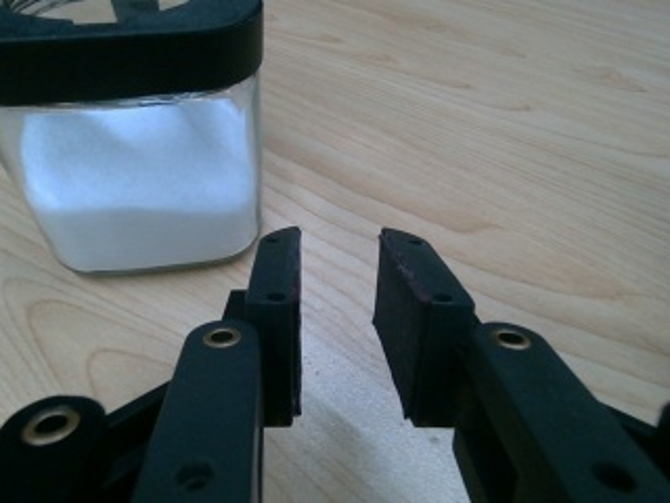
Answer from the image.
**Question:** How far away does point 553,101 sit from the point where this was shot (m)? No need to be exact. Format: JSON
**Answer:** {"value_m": 0.25}

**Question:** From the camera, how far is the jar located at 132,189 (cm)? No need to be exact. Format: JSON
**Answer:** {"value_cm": 12}

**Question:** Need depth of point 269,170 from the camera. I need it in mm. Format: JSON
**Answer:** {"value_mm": 191}

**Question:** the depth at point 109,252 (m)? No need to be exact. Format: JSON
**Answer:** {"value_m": 0.14}

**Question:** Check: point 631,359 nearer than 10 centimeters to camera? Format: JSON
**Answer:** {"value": false}

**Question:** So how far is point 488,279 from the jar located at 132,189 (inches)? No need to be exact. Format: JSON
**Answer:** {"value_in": 5}

